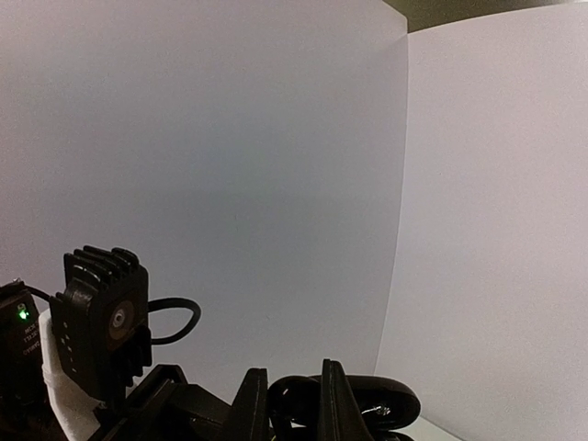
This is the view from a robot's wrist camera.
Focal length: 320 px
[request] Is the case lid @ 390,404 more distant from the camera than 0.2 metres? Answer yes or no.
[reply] No.
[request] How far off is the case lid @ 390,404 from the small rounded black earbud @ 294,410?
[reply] Approx. 0.036 metres.
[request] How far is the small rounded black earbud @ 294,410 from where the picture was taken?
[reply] Approx. 0.089 metres.
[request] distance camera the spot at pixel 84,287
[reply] Approx. 0.080 metres.
